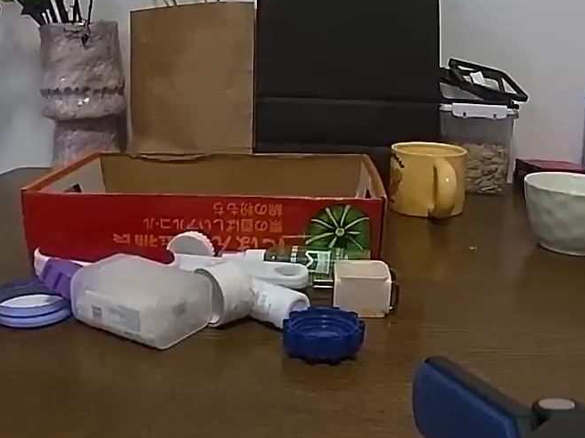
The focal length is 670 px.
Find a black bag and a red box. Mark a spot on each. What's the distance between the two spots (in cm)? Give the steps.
Black bag: pixel (349, 30), depth ≈ 86.4 cm
Red box: pixel (111, 203), depth ≈ 60.1 cm
Offset across the image ≈ 36.8 cm
Depth offset = 86.4 − 60.1 = 26.3 cm
Total distance = √(offset across the image² + depth offset²) = √(36.8² + 26.3²) = 45.2 cm
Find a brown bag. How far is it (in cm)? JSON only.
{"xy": [190, 54], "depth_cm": 98.4}
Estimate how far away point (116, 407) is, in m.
0.374
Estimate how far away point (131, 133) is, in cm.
105.6
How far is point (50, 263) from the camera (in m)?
0.518
